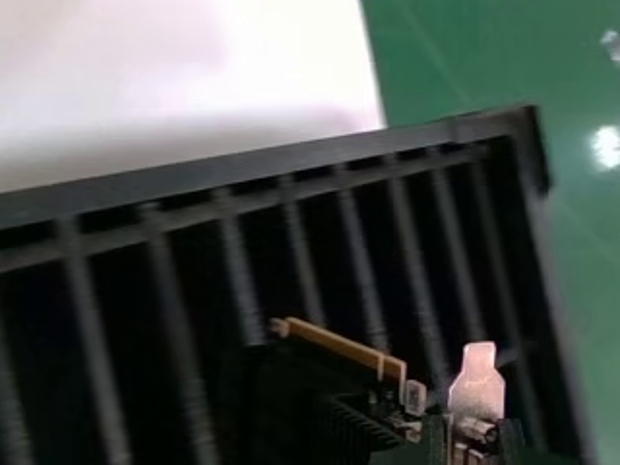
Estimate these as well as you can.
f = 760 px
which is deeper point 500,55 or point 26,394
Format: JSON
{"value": "point 500,55"}
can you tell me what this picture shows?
a tilted close-up of a black slotted rack or crate with a tan-edged dark part and a pale metal tab in front of it, next to a white surface and a shiny green one.
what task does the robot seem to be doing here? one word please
unclear
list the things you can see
black slotted rack, tan-edged dark part, pale metal tab, white surface, green surface
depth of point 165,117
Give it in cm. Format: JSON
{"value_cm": 51.5}
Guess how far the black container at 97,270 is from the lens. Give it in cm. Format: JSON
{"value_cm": 37.6}
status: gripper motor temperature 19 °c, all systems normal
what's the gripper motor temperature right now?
the gripper motor is at 19 °c.
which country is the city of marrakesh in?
morocco
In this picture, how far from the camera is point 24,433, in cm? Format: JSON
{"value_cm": 33.3}
